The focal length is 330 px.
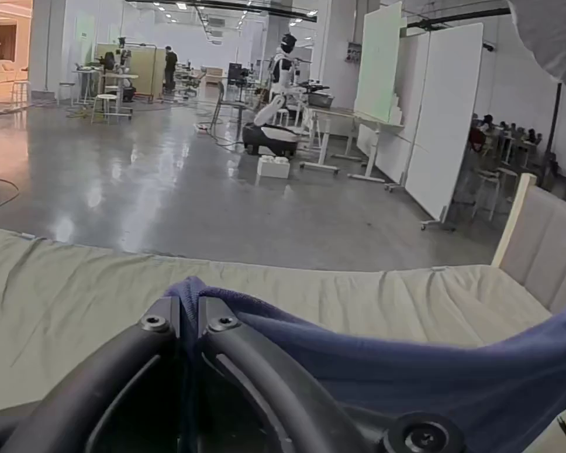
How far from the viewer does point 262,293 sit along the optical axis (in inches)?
35.86

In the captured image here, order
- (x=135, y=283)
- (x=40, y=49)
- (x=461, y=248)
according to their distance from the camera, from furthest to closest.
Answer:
(x=40, y=49) → (x=461, y=248) → (x=135, y=283)

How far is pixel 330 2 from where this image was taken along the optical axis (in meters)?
5.005

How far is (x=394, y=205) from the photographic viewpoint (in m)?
3.386

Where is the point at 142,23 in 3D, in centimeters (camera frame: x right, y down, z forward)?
(-285.3, -434.2, 574.8)

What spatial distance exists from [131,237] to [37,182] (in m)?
1.174

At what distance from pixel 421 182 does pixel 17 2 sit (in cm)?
793.8

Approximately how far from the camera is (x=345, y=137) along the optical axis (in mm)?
5814

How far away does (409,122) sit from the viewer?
360.3 cm

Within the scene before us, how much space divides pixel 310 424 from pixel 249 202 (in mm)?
2755

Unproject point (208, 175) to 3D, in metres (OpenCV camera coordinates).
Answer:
(-0.730, -0.501, 3.202)

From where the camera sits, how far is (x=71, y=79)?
5.318m

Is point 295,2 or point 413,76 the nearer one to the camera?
point 413,76

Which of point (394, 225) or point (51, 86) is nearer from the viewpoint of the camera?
point (394, 225)

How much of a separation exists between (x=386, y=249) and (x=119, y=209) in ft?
6.391

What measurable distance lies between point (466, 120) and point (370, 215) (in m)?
1.170

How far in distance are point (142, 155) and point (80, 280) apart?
302.4 cm

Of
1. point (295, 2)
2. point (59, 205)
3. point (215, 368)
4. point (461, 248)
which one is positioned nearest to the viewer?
point (215, 368)

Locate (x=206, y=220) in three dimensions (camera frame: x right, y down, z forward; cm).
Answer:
(-53.8, -3.4, 231.9)

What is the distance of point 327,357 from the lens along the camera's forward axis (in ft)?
0.529

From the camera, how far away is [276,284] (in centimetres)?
96.4

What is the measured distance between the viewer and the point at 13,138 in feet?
9.864
